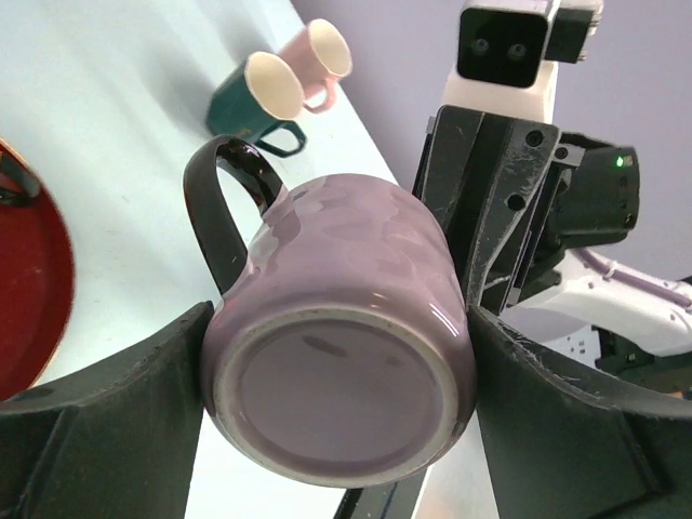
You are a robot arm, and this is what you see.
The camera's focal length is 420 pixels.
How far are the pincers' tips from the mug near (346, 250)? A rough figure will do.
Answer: roughly 4 cm
